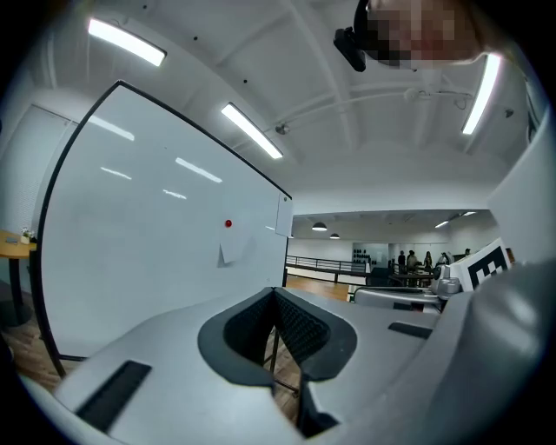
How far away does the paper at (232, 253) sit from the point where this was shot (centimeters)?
About 55.5 centimeters.
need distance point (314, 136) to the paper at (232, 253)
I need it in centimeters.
approx 239.1 centimeters
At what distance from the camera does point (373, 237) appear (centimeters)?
Maybe 446.4 centimeters.
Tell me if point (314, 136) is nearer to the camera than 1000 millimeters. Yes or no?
No
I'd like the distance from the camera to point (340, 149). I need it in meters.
The depth is 2.248 meters.
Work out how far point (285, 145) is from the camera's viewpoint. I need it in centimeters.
The camera is 230.9 centimeters from point (285, 145).
